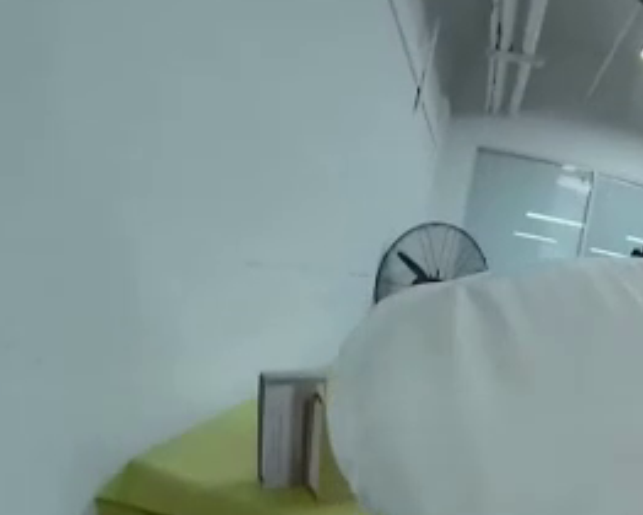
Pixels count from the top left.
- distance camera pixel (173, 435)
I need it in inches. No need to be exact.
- 28 in, roughly.
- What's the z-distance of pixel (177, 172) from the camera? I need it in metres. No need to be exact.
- It's 0.72 m away.
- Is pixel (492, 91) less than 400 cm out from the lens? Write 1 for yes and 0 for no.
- 1
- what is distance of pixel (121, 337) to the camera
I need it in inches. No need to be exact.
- I'd say 25 in.
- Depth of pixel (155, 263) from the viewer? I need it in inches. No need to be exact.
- Around 27 in.
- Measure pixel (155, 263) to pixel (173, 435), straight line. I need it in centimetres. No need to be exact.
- I get 33 cm.
